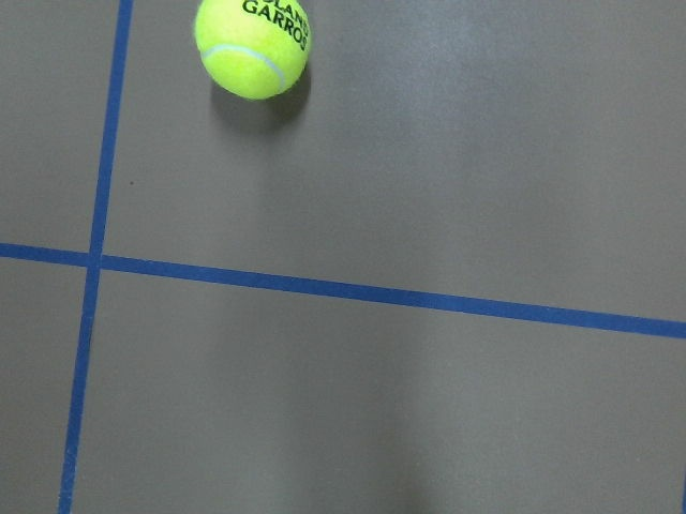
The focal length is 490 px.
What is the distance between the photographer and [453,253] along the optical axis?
1.062ft

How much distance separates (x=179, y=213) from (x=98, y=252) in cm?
6.7

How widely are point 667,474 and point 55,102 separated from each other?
1.588ft

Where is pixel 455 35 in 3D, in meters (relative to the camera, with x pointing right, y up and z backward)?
(0.074, 0.146, -0.329)

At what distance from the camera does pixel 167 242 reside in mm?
347

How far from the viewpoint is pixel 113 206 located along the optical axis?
0.353m

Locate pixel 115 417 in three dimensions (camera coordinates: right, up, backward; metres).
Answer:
(-0.160, -0.114, -0.348)

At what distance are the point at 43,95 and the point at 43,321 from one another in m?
0.166

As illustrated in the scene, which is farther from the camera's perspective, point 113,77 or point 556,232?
point 113,77

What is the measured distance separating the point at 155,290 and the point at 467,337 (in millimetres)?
216

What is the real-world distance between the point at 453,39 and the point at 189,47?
184 mm

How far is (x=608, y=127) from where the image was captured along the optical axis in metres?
0.315

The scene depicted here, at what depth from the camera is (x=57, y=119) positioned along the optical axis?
36.1cm

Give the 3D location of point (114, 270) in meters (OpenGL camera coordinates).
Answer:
(-0.163, -0.011, -0.352)

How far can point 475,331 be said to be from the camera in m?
0.320

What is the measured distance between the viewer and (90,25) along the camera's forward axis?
1.184 feet

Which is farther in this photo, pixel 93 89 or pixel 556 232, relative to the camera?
pixel 93 89

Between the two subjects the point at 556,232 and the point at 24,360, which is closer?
the point at 556,232

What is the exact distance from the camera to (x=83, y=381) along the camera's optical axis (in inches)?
13.83

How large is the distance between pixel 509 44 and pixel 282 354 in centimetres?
25.6

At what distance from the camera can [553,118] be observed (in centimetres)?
31.9
